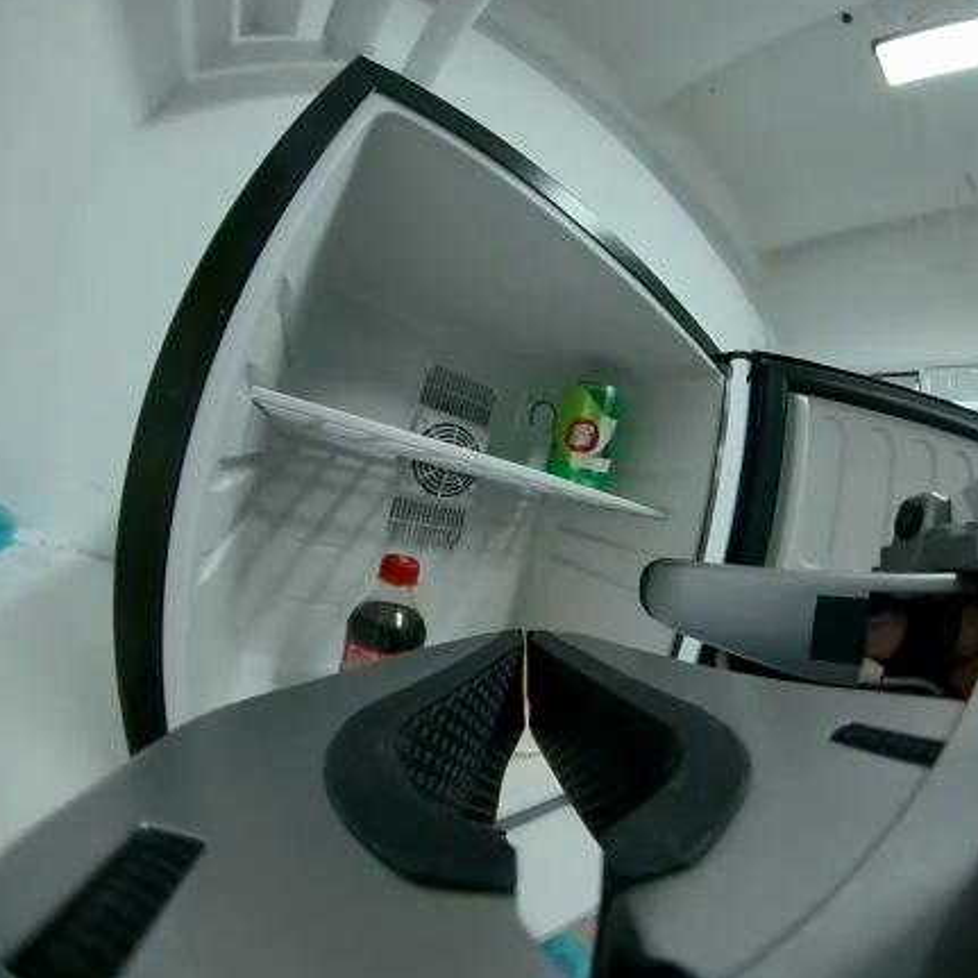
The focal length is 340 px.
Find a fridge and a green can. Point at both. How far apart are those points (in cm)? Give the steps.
Fridge: pixel (386, 318), depth ≈ 32.3 cm
Green can: pixel (588, 416), depth ≈ 32.4 cm
Offset in the image plane ≈ 22.8 cm
Depth offset = 32.4 - 32.3 = 0.1 cm
Distance = sqrt(offset in the image plane^2 + depth offset^2) = sqrt(22.8^2 + 0.1^2) = 22.8 cm
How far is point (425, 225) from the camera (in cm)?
20.4
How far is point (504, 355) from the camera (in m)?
0.386
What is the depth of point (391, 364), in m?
0.332
